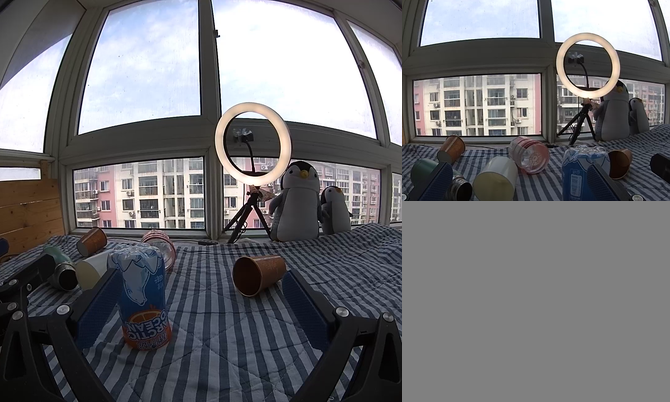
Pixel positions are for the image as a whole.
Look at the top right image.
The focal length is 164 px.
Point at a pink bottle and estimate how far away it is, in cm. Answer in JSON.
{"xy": [530, 154], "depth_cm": 39.9}
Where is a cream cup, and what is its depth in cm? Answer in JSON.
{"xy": [497, 181], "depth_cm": 26.4}
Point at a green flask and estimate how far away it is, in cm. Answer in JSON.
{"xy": [423, 170], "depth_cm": 26.7}
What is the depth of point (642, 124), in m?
0.671
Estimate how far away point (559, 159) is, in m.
0.500
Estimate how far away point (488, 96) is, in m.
0.754
